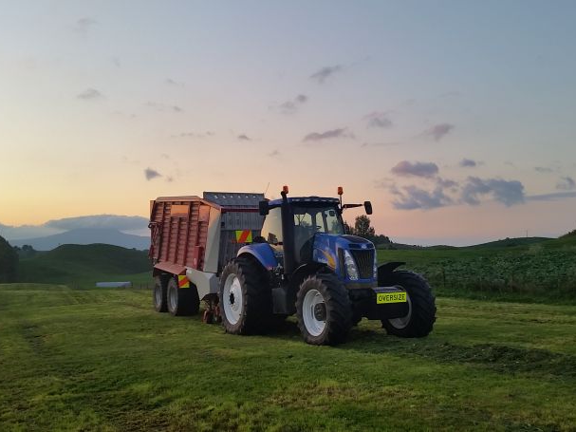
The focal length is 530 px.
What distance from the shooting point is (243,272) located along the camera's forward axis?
11844 mm

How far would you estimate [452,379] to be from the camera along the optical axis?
7251 mm

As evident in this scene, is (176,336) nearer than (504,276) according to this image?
Yes

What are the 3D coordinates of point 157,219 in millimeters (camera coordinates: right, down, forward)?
(-4473, 134, 18477)

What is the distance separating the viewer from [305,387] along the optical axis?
7.07 metres

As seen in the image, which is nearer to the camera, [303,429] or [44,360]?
[303,429]

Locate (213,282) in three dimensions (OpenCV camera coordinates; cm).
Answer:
(-200, 178, 1432)

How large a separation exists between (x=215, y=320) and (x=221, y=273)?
1.38 metres

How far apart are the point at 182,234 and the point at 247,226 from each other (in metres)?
2.59

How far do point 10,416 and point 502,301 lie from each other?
18962 mm

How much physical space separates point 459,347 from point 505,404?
10.5 feet

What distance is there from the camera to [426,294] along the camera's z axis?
10833 millimetres

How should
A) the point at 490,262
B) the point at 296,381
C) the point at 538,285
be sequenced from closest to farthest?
the point at 296,381
the point at 538,285
the point at 490,262

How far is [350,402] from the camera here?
635 centimetres

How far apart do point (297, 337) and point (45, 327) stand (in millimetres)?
7802

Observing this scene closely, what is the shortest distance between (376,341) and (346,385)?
356cm

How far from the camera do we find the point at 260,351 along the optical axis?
9.63 meters

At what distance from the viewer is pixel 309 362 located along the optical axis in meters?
8.54

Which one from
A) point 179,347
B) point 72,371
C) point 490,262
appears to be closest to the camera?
point 72,371

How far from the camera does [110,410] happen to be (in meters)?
6.62

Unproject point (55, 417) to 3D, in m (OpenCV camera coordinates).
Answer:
(-2.77, 2.40, 6.42)

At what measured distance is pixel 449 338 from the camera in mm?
10717

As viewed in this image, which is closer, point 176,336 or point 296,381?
point 296,381
